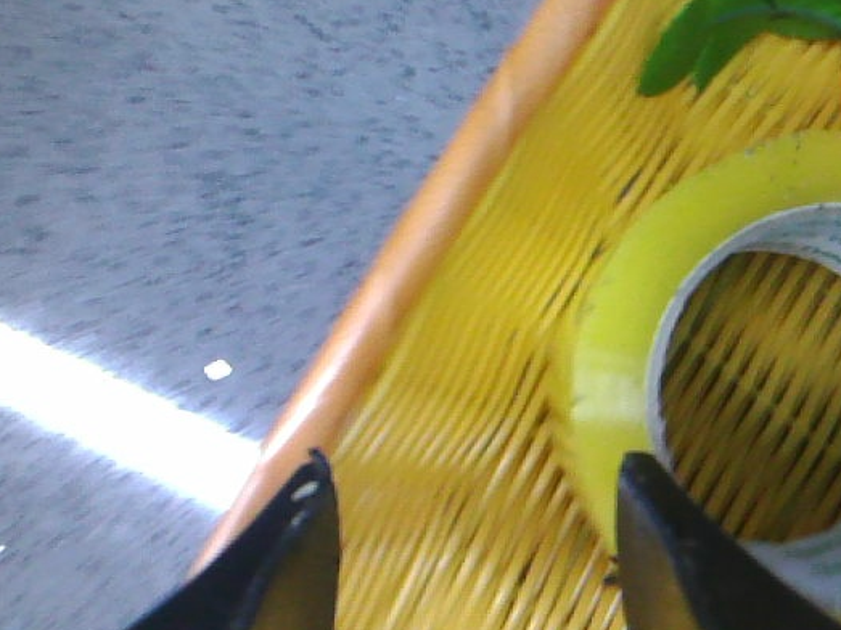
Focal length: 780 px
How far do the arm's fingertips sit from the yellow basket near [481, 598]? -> About 9.3 centimeters straight-line.
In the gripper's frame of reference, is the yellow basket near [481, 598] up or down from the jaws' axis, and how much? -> It's 7.0 centimeters down in the gripper's frame.
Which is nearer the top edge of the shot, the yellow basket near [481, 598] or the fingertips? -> The fingertips are nearer the top of the shot than the yellow basket near [481, 598].
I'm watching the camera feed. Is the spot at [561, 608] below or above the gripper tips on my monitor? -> In the picture, the spot at [561, 608] is below the gripper tips.
